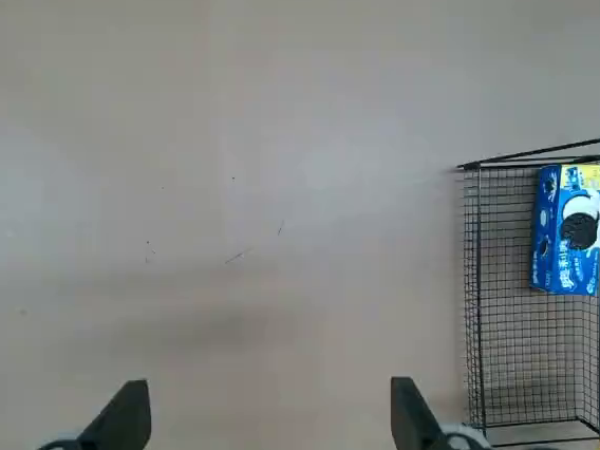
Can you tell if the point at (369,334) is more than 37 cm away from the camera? Yep
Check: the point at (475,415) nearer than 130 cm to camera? Yep
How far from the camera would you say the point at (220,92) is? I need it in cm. 58.1 cm
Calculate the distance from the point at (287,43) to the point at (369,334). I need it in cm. 43.4 cm
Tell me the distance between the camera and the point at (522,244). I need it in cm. 60.3 cm
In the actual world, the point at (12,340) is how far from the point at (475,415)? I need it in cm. 70.3 cm
